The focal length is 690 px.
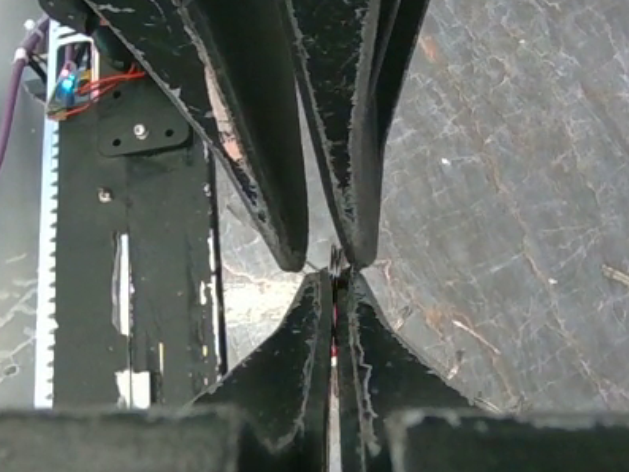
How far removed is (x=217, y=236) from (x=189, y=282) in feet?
0.121

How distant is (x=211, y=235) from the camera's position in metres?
0.475

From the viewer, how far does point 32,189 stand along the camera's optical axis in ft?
1.672

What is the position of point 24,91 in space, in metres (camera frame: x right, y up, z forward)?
(-0.226, 0.114, 0.540)

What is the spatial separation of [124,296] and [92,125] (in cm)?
13.6

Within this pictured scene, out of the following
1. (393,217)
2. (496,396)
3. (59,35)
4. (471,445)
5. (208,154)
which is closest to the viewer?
(471,445)

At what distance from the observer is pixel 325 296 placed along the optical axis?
0.128 meters

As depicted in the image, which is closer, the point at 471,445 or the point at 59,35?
the point at 471,445

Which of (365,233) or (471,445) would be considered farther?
(365,233)

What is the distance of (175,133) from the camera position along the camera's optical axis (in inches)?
19.45

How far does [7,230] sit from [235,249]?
17.2cm

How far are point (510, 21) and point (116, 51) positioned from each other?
0.950ft

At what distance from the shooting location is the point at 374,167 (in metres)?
0.148

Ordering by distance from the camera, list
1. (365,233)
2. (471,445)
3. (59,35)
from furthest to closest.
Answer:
(59,35)
(365,233)
(471,445)

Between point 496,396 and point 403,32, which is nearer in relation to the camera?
point 403,32

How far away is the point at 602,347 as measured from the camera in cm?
40.7

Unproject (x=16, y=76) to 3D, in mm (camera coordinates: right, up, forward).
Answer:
(-233, 125, 540)

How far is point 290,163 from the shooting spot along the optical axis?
152 millimetres

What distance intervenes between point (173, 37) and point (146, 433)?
0.095m

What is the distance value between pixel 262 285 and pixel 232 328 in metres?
0.034

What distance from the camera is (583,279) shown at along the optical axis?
421mm

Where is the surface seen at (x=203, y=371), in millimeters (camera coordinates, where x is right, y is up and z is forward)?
(-71, -87, 449)

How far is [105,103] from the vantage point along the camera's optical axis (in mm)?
513
